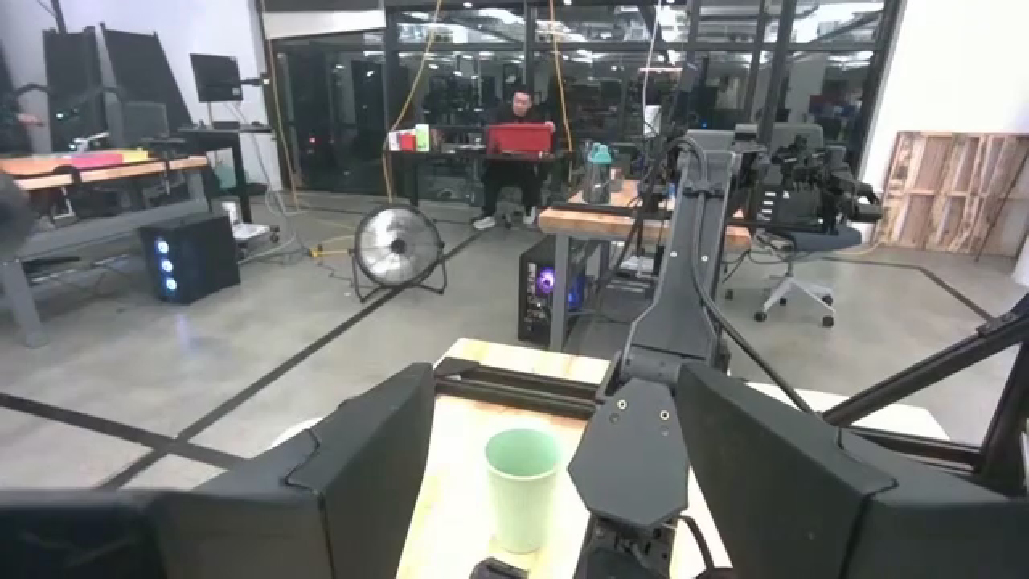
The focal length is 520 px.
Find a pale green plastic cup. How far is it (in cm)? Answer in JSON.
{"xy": [523, 457], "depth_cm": 54.3}
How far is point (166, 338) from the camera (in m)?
2.810
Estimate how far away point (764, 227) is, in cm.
189.8
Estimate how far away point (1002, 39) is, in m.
3.511
